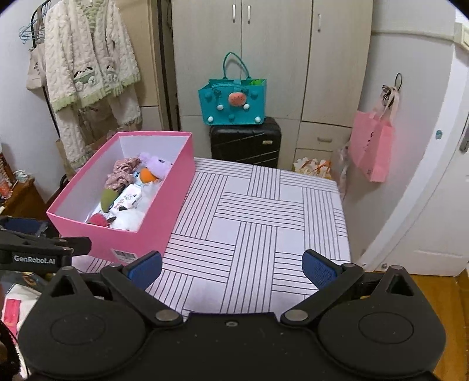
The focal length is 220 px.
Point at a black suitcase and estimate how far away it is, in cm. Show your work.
Pixel: (249, 144)
Edges: (210, 133), (280, 143)
Span in the image = √((280 - 210)² + (143 - 133)²) = 71 px
Actual span ≈ 34.0 cm
Depth = focal length × actual span / span in the image = 220 × 34.0 / 71 = 105.4 cm
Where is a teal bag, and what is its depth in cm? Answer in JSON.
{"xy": [227, 101], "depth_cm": 90.5}
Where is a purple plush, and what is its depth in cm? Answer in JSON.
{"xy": [157, 166], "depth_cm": 40.0}
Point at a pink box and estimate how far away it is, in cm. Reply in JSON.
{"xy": [80, 196], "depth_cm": 36.2}
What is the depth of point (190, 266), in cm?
33.9
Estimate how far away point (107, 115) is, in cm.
121.6
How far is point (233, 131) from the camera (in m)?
0.98
